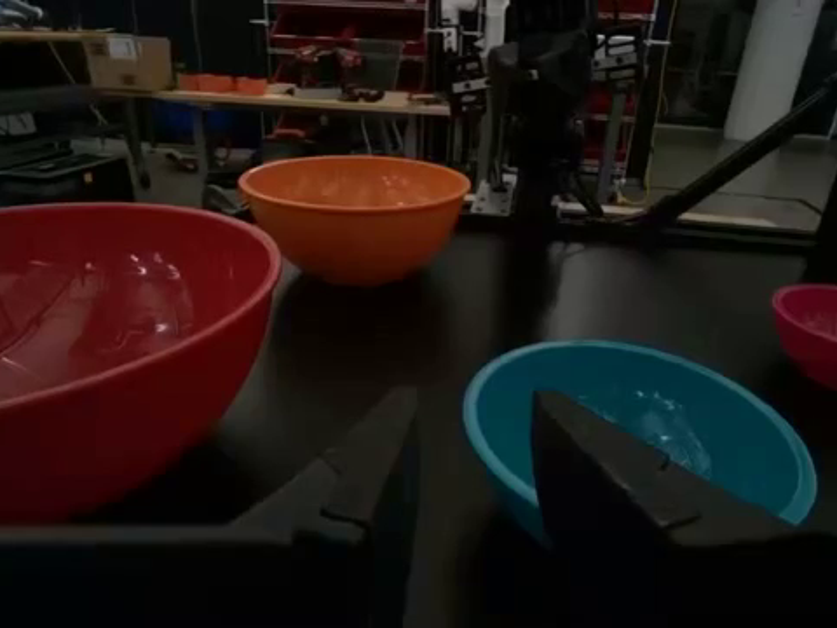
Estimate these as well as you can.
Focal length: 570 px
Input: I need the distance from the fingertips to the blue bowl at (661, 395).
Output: 9.1 inches.
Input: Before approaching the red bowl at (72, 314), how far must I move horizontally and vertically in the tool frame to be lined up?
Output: Left by 9.8 inches / down by 2.6 inches.
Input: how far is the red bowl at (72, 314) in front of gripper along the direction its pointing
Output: 9.8 inches.
